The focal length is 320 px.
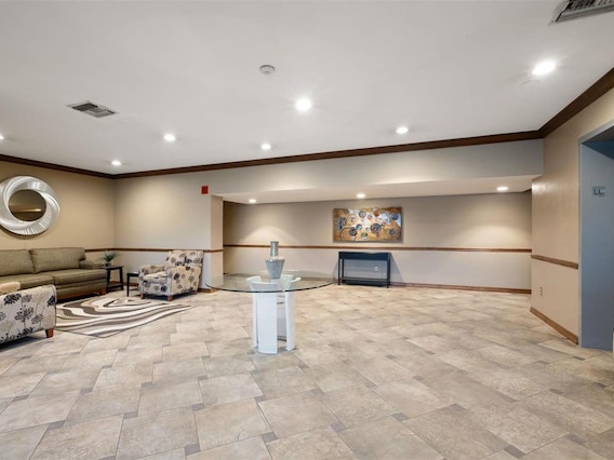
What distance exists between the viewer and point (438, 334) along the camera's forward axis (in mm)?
3829

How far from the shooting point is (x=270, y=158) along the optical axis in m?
5.86

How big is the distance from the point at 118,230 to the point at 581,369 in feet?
27.2

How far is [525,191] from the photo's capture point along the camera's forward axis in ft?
21.1

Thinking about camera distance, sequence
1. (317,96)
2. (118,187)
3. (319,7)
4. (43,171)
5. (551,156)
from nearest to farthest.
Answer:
(319,7) → (317,96) → (551,156) → (43,171) → (118,187)

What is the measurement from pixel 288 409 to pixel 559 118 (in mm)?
4413

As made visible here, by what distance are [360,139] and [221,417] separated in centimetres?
398

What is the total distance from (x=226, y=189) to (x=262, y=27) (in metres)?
4.44

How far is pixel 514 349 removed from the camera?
3.34m

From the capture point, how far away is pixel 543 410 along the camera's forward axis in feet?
7.26

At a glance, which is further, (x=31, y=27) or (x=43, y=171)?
(x=43, y=171)

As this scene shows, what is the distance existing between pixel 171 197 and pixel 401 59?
568 cm

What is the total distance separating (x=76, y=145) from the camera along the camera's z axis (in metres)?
4.85

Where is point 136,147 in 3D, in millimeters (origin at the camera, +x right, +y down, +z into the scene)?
(-2757, -1335, 5016)

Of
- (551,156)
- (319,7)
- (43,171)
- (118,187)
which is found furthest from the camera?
(118,187)

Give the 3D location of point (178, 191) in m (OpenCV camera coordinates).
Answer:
(-2.78, -0.83, 6.73)

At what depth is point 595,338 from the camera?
11.0 feet

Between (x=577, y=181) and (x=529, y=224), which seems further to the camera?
(x=529, y=224)

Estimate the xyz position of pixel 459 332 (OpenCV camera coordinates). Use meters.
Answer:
(1.87, 1.25, 3.92)

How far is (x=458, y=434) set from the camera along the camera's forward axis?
1946mm

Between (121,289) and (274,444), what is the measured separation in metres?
6.16

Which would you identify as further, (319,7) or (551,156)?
(551,156)

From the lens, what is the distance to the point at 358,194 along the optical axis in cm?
660
